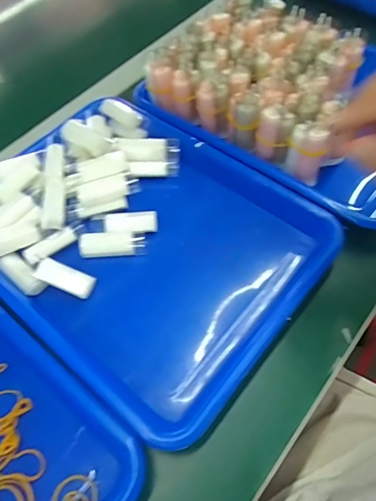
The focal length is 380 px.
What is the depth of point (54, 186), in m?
0.377
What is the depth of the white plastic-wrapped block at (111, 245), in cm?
36.4
